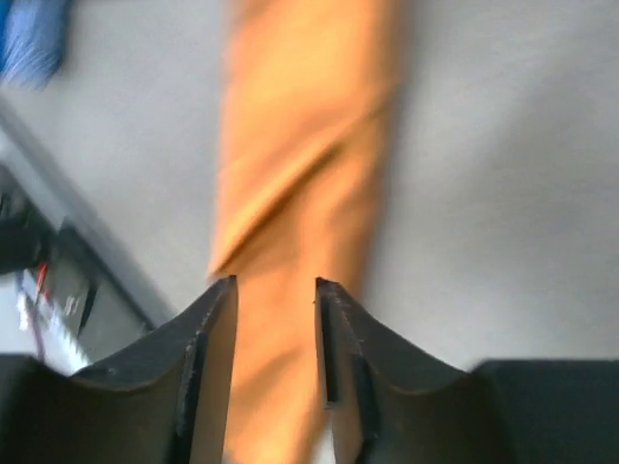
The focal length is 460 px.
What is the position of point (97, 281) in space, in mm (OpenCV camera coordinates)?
(-176, 41, 374)

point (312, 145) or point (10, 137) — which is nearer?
point (312, 145)

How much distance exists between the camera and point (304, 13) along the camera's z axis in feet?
0.632

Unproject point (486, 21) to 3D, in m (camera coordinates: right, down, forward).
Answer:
(0.064, -0.076, 0.170)

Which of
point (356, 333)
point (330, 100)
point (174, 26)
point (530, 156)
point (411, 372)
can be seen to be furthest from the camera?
point (174, 26)

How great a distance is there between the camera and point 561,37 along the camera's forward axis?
157mm

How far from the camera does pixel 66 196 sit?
39.5 cm

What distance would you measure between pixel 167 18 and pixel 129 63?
49 mm

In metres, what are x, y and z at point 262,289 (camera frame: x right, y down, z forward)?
(-0.024, 0.029, 0.231)

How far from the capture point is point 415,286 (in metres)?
0.208

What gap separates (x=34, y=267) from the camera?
40.9 centimetres

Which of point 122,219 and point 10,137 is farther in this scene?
point 10,137

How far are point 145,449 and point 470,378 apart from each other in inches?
1.68

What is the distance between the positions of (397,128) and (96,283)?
29.3 centimetres

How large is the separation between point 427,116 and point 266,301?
0.376 ft

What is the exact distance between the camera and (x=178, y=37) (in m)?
0.270

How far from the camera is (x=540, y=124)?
16.6cm

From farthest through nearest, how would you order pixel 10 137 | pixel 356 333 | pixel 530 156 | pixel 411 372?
pixel 10 137 > pixel 530 156 > pixel 356 333 > pixel 411 372

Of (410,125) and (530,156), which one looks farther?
(410,125)

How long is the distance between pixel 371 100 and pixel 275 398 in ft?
0.479

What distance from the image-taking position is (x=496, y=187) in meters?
0.179

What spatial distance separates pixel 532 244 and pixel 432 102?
0.220 feet

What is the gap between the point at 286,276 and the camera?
0.223m
